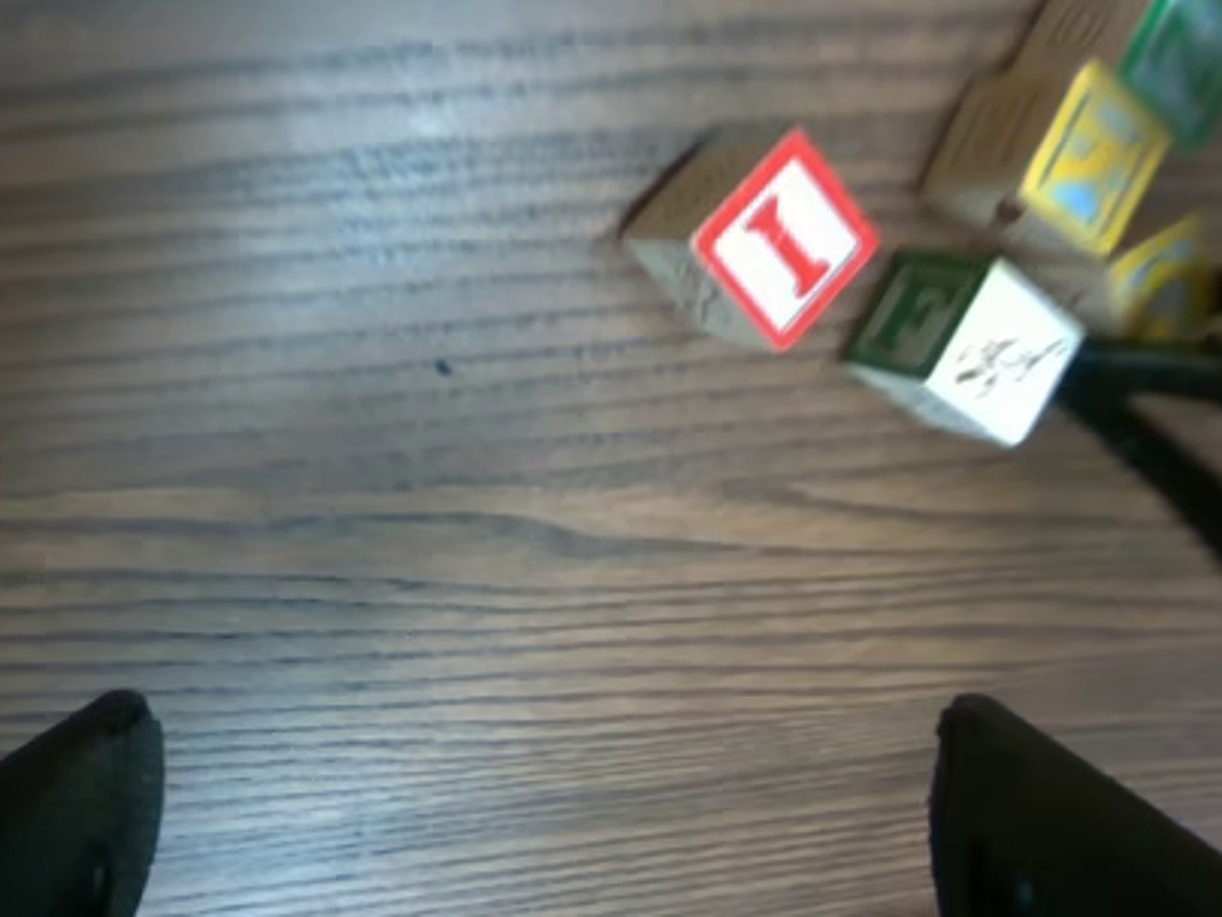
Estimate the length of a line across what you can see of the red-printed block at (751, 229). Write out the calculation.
Physical size ≈ 4.0 cm
Edges: (688, 166), (827, 305)
Size in the image = √((827 − 688)² + (305 − 166)²) = 197 px
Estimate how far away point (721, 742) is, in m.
0.24
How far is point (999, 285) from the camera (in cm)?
20.0
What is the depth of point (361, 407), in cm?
19.2
